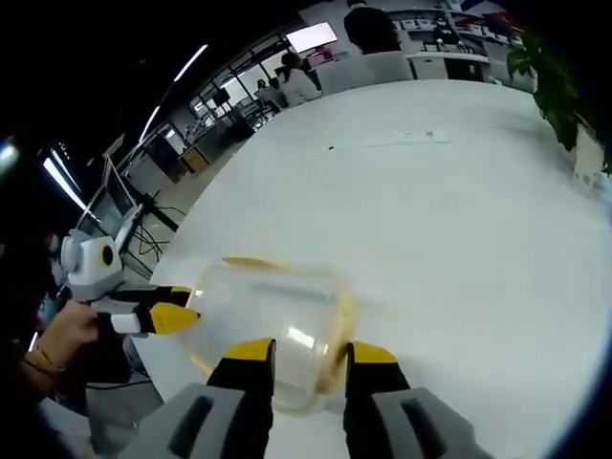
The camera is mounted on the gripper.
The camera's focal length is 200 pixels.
* **lens-to-spot at pixel (x=162, y=321) distance:** 0.14 m
* **the spot at pixel (x=202, y=121) to the spot at pixel (x=367, y=237) straight line:** 5.02 m
* **the spot at pixel (x=202, y=121) observed depth:** 3.54 m
* **nearest pick (the spot at pixel (x=151, y=159), the spot at pixel (x=367, y=237)):** the spot at pixel (x=367, y=237)
* **the spot at pixel (x=441, y=248) observed depth:** 0.18 m
